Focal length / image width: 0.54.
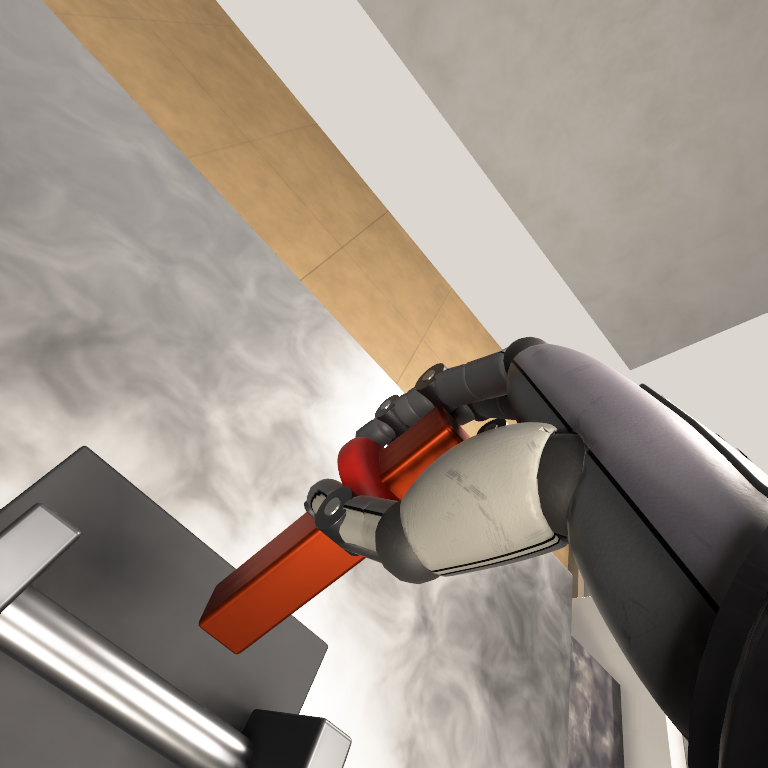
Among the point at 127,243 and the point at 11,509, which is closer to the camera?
the point at 11,509

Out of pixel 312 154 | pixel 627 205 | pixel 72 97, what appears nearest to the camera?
pixel 72 97

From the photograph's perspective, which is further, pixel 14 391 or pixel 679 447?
pixel 14 391

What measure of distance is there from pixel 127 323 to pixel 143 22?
2.21 meters

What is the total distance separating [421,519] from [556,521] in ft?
0.09

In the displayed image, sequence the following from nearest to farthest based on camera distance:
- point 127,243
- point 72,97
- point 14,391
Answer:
point 14,391
point 127,243
point 72,97

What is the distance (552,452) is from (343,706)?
0.34 metres

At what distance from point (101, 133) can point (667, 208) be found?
15.410 feet

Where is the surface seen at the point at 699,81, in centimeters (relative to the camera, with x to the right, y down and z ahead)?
(245.2, -235.1, 335.4)

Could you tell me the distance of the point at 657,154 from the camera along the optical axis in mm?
3700

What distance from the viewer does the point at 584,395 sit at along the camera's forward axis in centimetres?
8.4

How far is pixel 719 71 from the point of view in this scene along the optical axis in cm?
328.5

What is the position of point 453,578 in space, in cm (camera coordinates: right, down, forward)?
(7.2, 20.2, 44.9)

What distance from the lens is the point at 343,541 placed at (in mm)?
118

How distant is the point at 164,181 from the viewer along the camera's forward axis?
0.41m

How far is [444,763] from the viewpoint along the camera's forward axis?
0.35 meters

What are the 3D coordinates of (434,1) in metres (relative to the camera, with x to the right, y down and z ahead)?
(0.426, -3.226, 3.639)

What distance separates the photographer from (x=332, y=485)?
0.14 metres

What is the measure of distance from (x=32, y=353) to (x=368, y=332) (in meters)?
1.68

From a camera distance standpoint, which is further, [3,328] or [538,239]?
[538,239]

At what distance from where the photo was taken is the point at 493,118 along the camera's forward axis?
13.019 ft

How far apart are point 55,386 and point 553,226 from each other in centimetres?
473.0

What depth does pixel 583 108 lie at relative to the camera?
3698 mm
